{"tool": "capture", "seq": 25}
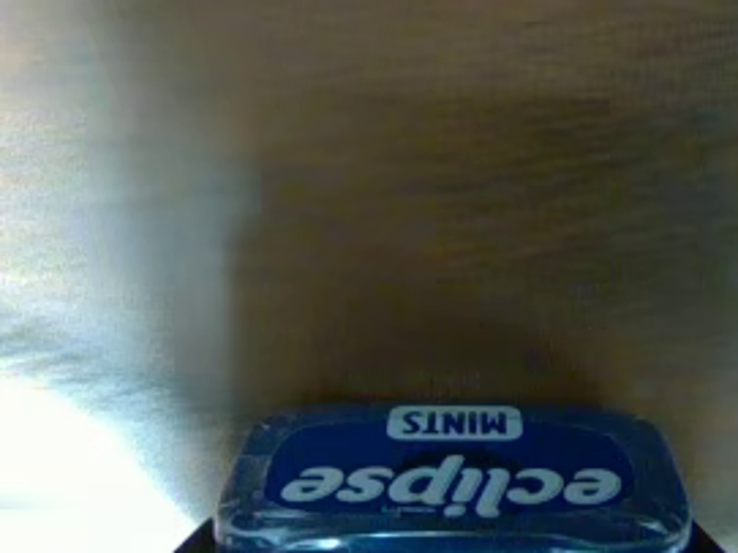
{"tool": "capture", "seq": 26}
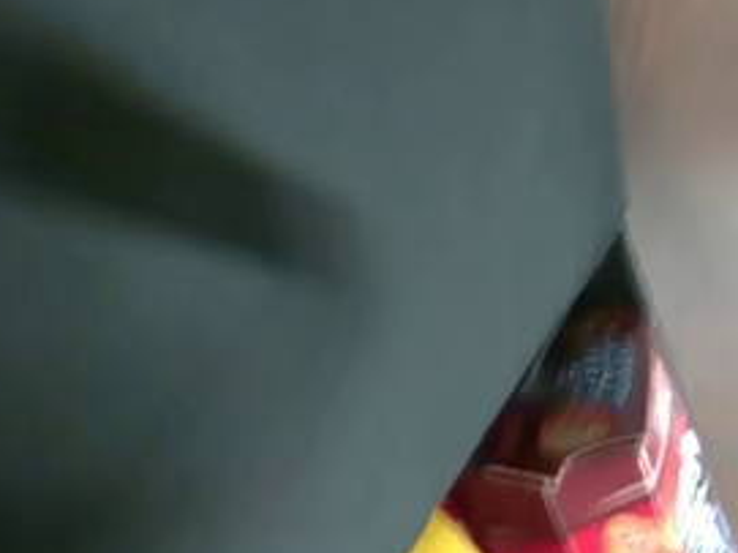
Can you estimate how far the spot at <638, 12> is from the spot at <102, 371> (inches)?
Roughly 17.9 inches.
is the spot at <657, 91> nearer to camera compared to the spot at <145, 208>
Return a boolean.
False
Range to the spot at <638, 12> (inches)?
Roughly 19.9 inches.
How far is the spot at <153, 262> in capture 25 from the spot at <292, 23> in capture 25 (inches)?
Roughly 1.1 inches.
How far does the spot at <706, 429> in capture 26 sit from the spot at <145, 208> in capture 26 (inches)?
Roughly 17.2 inches.
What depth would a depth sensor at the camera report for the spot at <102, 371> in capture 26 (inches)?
Roughly 5.1 inches.
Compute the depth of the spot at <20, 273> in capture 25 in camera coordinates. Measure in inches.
Roughly 3.6 inches.
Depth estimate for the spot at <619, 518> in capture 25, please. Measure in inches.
Roughly 2.8 inches.
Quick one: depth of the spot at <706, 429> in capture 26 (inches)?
Roughly 19.7 inches.
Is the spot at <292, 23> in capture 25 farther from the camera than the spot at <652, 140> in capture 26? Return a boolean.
False
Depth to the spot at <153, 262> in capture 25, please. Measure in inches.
Roughly 3.5 inches.
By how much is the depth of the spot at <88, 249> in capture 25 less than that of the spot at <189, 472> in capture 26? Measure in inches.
1.9 inches.
